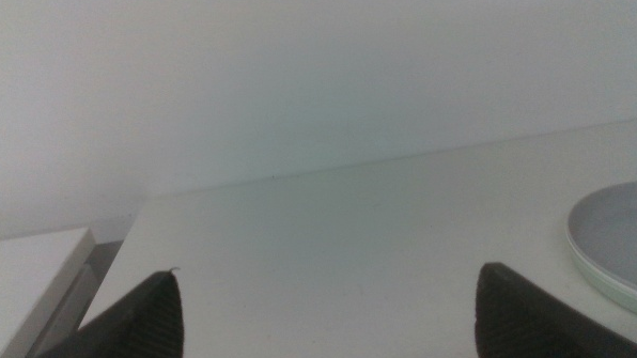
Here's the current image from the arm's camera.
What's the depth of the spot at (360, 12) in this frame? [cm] It's roughly 57.2 centimeters from the lens.
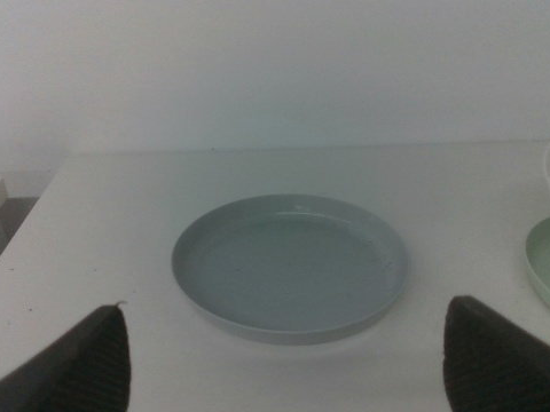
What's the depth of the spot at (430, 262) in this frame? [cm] It's roughly 42.5 centimeters from the lens.
